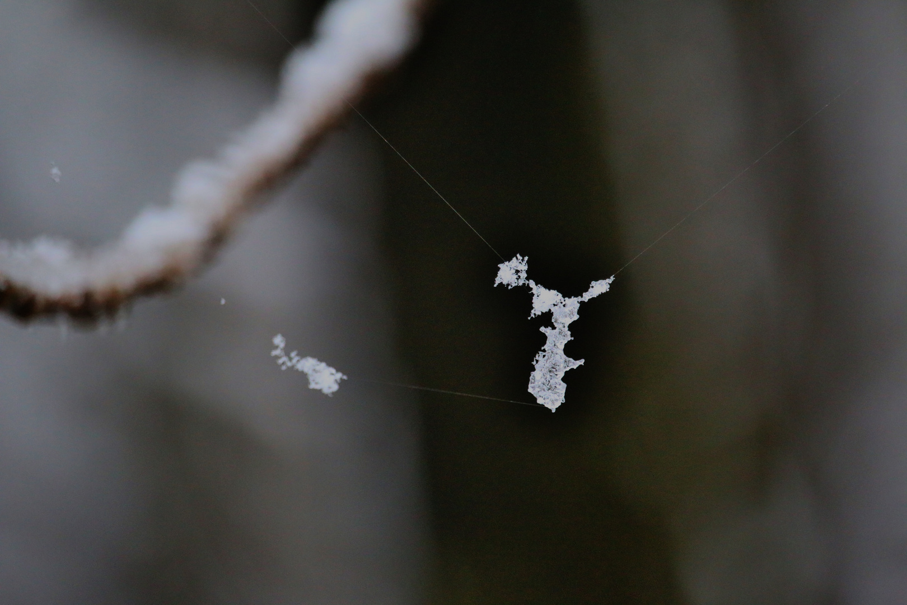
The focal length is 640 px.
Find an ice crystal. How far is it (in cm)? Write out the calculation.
Position in the image: (556, 335)
Endpoints: (527, 257), (556, 408)
Span in the image = √((556 − 527)² + (408 − 257)²) = 154 px
True span ≈ 2.0 cm
Distance from the camera = focal length × true span / span in the image = 640 × 2.0 / 154 = 8.3 cm
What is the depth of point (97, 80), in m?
0.075
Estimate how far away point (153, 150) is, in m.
0.076
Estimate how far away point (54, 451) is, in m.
0.076
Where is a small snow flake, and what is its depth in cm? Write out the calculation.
Position in the image: (308, 366)
Endpoints: (271, 341), (339, 387)
Span in the image = √((339 − 271)² + (387 − 341)²) = 82 px
True span ≈ 1.0 cm
Distance from the camera = focal length × true span / span in the image = 640 × 1.0 / 82 = 7.8 cm
